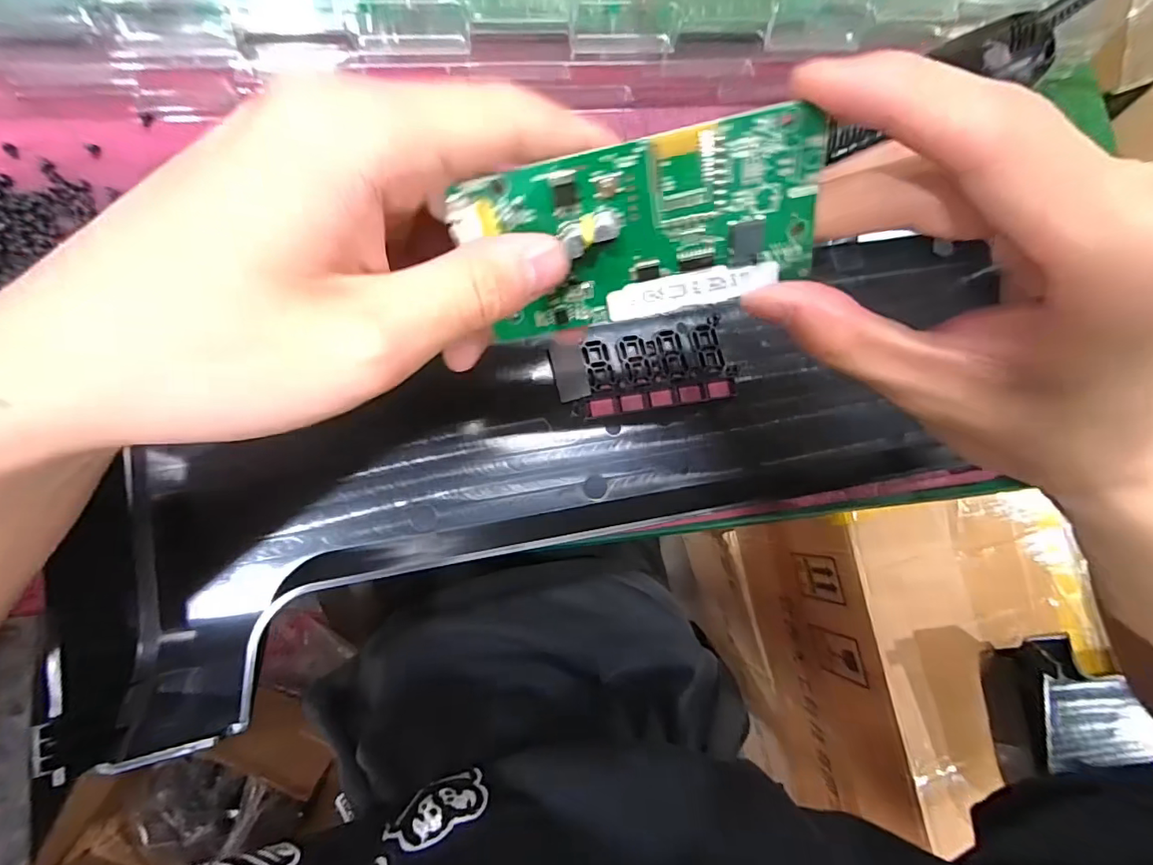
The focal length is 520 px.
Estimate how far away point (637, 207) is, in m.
0.14
